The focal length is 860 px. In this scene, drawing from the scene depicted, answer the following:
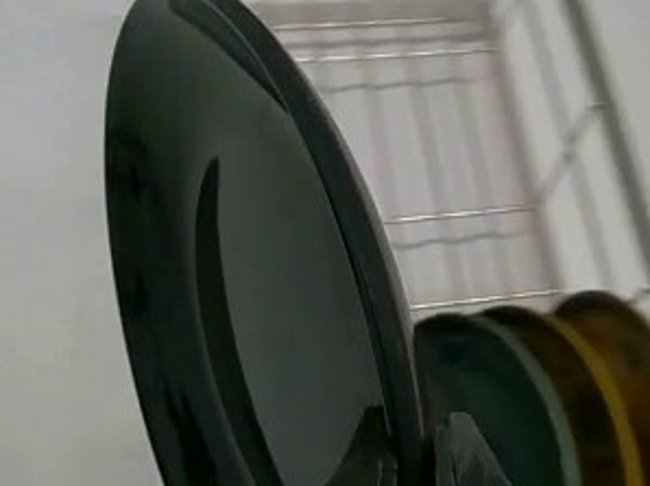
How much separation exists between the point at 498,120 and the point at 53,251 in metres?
0.266

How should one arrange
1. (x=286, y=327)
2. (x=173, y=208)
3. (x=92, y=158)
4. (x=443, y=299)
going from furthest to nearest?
(x=92, y=158), (x=443, y=299), (x=173, y=208), (x=286, y=327)

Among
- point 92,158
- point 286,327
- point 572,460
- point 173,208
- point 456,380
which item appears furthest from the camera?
point 92,158

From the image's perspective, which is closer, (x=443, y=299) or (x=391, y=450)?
(x=391, y=450)

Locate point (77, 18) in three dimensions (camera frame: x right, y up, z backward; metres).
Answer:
(-0.148, 0.135, -0.552)

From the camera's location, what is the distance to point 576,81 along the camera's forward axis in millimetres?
544

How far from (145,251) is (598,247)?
32.4 cm

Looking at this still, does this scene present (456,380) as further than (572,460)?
Yes

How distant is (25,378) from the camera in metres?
0.443

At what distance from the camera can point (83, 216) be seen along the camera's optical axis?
19.16 inches

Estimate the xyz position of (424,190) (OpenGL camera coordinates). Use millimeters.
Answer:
(58, 30, -498)

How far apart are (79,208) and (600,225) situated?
0.295 meters

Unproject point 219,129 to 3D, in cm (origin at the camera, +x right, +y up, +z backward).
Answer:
(-2.3, 2.5, -19.7)

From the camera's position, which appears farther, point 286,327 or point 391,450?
point 286,327

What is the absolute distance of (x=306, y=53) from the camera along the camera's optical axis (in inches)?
21.26

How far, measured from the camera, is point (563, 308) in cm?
34.8

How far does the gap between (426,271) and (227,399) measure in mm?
263

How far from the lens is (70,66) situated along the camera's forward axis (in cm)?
53.5

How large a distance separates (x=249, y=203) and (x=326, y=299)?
0.114 feet

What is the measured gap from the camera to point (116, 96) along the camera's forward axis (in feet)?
0.745

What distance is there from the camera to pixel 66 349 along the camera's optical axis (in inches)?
17.71

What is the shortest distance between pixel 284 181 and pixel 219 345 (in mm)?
63

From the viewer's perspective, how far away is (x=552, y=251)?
0.482m
